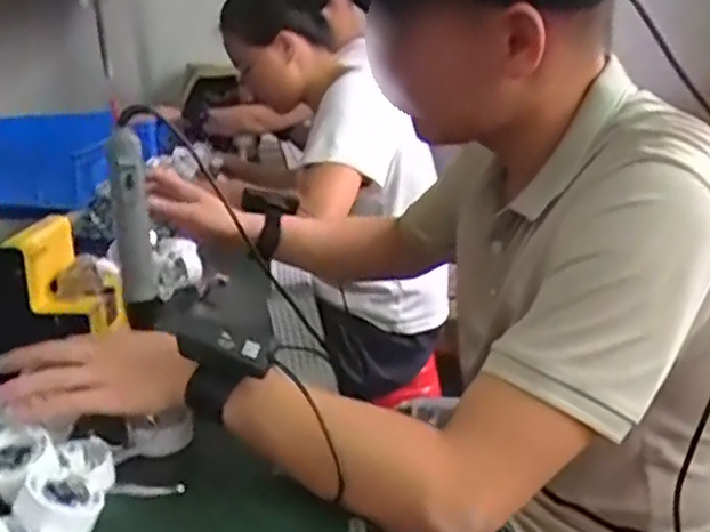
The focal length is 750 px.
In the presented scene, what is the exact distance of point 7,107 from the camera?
2.012 meters

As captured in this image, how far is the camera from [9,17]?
191.7 centimetres

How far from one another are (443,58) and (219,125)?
4.459 ft

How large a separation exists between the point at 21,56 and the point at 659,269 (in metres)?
1.893

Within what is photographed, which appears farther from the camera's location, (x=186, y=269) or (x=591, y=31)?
(x=186, y=269)

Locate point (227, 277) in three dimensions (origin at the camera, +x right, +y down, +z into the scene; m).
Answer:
(-0.173, 0.016, 1.013)

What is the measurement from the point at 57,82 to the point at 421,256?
148.0 centimetres

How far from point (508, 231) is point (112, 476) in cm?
38.7

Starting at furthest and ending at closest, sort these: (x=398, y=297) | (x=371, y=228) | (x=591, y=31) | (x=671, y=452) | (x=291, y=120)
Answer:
(x=291, y=120)
(x=398, y=297)
(x=371, y=228)
(x=671, y=452)
(x=591, y=31)

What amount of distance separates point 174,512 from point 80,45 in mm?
1736

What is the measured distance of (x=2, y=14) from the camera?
1909mm

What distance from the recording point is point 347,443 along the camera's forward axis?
519mm

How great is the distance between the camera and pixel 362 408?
533mm

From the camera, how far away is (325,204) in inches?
48.39

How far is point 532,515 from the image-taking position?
2.362 feet

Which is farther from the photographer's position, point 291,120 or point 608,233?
point 291,120

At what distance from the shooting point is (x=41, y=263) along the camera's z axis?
723mm

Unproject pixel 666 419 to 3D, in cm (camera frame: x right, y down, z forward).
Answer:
(27.4, 13.5, 65.6)

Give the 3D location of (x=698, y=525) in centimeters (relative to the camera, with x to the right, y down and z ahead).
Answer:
(32.1, 24.3, 69.7)

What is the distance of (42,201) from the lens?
1.417 meters

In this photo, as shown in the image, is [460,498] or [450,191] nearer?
[460,498]

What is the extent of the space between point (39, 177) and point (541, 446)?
119.3cm

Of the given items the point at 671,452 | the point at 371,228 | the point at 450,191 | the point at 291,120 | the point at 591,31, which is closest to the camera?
the point at 591,31
